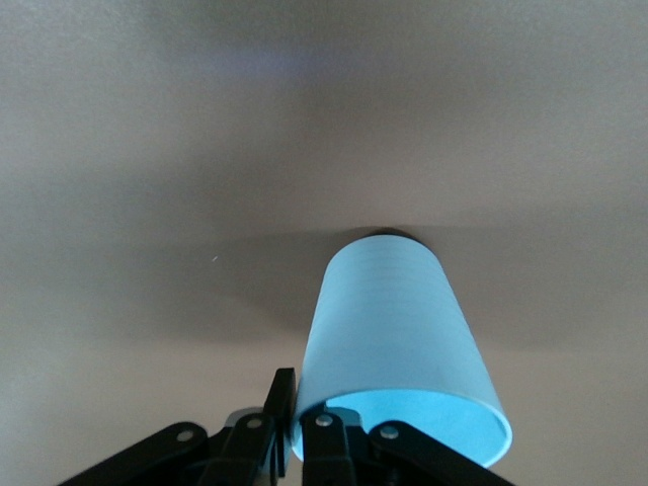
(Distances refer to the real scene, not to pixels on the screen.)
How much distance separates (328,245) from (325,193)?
2.8 cm

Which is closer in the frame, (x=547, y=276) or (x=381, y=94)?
(x=381, y=94)

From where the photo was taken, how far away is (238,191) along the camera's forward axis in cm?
18.1

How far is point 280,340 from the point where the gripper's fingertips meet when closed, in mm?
76

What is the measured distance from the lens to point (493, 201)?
0.534 feet

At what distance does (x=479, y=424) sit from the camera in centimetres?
14.5

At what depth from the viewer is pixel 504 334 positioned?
0.675 feet

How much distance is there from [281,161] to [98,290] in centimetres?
15.4

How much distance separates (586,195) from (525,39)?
0.220ft

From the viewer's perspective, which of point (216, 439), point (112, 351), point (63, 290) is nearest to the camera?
point (216, 439)

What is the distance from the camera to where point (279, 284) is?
8.28 inches

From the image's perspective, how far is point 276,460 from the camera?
4.73 inches

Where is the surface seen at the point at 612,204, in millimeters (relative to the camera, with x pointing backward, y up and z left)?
(-155, 16, -114)

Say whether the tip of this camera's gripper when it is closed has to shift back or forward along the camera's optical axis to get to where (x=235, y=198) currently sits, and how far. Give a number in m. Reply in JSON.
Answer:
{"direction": "forward", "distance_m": 0.020}

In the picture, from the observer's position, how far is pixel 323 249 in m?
0.192

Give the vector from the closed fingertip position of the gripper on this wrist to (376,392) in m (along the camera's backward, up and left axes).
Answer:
(-0.018, -0.009, -0.034)

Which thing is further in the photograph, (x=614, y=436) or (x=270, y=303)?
(x=614, y=436)

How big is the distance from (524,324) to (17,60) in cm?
26.0

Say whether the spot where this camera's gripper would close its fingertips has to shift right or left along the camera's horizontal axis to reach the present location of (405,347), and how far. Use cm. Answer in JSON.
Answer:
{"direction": "right", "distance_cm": 3.6}

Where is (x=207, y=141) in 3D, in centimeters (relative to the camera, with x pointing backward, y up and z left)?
(-16.8, 4.4, 5.1)

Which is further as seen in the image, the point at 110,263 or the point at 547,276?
the point at 110,263

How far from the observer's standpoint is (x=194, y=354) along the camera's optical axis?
26.2 cm

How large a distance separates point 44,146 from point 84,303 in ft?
0.357

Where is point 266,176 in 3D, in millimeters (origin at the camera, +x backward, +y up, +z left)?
(-174, 30, 26)

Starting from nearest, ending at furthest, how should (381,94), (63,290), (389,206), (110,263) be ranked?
(381,94), (389,206), (110,263), (63,290)

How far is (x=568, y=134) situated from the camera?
0.142 metres
